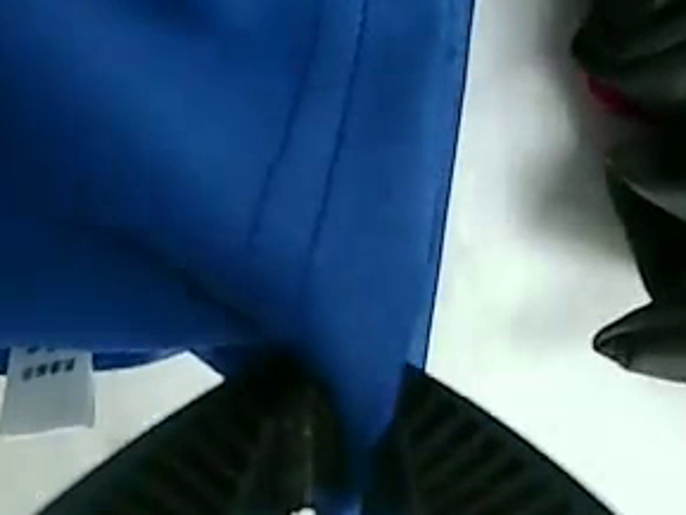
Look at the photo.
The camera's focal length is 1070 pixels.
**Which is nearer in depth, the point at x=618, y=188 or the point at x=613, y=447?
a. the point at x=613, y=447
b. the point at x=618, y=188**
b

**Compute the depth of the point at x=388, y=397 in camera coordinates.
a. 8 cm
b. 22 cm
c. 14 cm**
c

**distance camera the point at x=675, y=138
a. 23 cm
b. 10 cm
c. 7 cm
d. 15 cm**
d

**Check whether the distance from the camera to the point at x=601, y=164 is below 10 cm.
a. No
b. Yes**
a

**depth from camera for the point at x=48, y=452
a. 22 cm
b. 36 cm**
a

**Under 27 cm from the camera, the point at x=542, y=100?
a. No
b. Yes**
b

